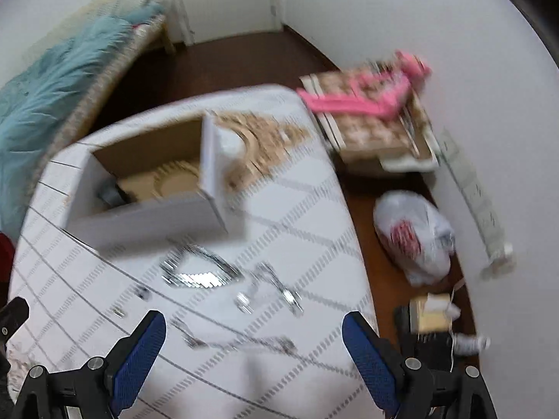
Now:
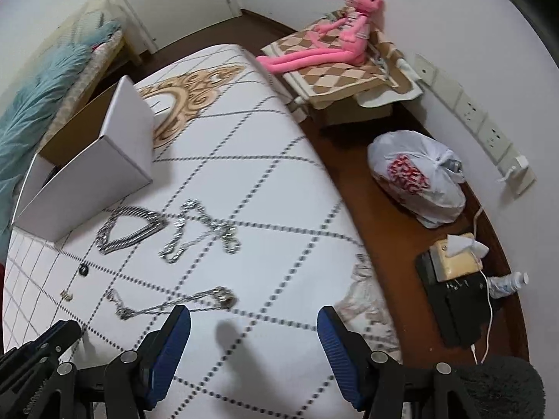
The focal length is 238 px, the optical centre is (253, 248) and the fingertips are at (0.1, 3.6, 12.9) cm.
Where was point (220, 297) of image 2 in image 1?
[283, 345]
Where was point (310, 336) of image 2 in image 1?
[340, 376]
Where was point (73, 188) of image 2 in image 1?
[148, 222]
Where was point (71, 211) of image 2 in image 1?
[131, 233]
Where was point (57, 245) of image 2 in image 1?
[102, 255]
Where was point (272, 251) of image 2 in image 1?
[324, 320]
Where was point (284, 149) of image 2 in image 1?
[340, 236]
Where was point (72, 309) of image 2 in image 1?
[125, 327]
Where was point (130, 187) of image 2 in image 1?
[201, 229]
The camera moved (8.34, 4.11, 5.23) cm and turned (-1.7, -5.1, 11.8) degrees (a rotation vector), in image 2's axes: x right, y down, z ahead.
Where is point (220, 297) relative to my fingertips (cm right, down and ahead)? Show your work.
In image 1: (283, 345)
Lens distortion: small
Corrected for the turn = (283, 345) rotated by (1.7, 5.1, -11.8) degrees = (323, 328)
Disparity in x = 323 - 220 = 103 px
Pixels from centre = 323 - 253 = 70 px
Depth = (focal length · move right - pixels from centre · move ahead) / disparity = (238 · 8.34 - 70 · 5.23) / 103 = (1984.92 - 366.1) / 103 = 1618.82 / 103 = 15.7 cm
Right of the camera = (x - centre x) · depth / focal length = (220 - 253) · 15.7 / 238 = -2.2 cm
Down from the camera = (y - centre y) · depth / focal length = (297 - 248) · 15.7 / 238 = 3.2 cm
Offset = (right, down, depth) - fingertips = (-2.2, 3.2, 15.7) - (0.1, 3.6, 12.9) = (-2.3, -0.4, 2.8) cm
If I closed now, would that point be between the fingertips? no
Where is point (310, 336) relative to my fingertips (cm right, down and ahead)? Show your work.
In image 1: (340, 376)
Lens distortion: too large to triangulate
Estimated depth ≈ 12.7 cm
Right of the camera ≈ 3.2 cm
Down from the camera ≈ 5.1 cm
Offset = (right, down, depth) - fingertips = (3.2, 5.1, 12.7) - (0.1, 3.6, 12.9) = (3.1, 1.5, -0.2) cm
If I closed now, would that point be between the fingertips? maybe
